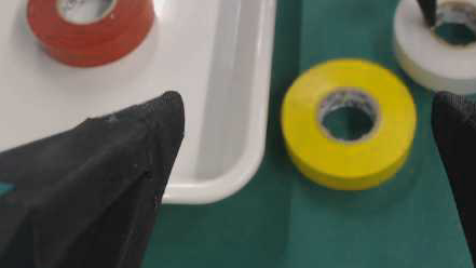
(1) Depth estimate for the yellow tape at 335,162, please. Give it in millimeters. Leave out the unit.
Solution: 367
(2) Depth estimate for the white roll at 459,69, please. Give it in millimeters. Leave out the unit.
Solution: 395
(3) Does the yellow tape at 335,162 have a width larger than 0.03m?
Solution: yes
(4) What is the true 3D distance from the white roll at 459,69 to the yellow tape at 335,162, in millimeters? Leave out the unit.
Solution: 93
